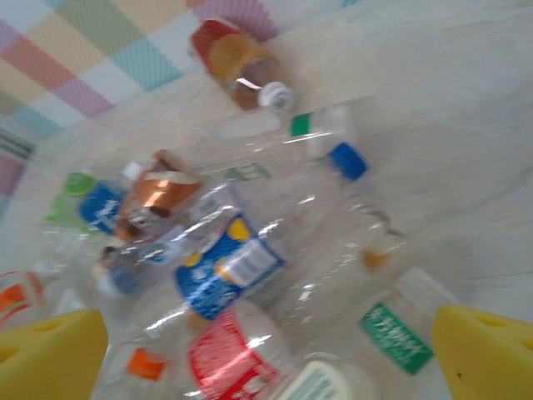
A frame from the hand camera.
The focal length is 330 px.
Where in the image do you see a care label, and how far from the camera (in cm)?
There isn't a care label in this view.
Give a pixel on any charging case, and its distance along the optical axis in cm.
No charging case in view, so I can't say.
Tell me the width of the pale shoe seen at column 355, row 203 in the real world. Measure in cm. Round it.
The camera can't see the pale shoe from here.
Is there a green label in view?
yes
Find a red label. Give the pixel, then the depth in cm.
column 229, row 359, 21 cm
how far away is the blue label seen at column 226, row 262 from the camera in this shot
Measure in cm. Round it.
24 cm
